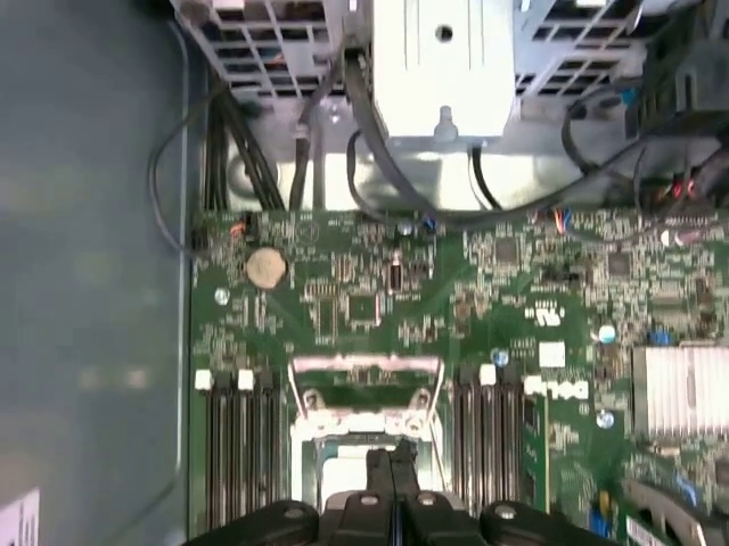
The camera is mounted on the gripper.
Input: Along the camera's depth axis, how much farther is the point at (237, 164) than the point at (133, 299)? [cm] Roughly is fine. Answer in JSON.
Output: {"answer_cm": 7}
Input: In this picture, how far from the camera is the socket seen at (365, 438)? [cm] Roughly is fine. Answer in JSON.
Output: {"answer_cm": 23}
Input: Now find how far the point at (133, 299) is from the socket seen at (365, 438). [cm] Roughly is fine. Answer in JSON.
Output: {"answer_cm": 13}
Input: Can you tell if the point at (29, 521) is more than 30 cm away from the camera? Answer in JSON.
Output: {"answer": false}
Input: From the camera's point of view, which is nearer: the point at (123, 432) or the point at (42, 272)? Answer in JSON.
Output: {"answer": "point at (42, 272)"}
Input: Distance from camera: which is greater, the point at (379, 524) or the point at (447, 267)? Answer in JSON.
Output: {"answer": "point at (447, 267)"}
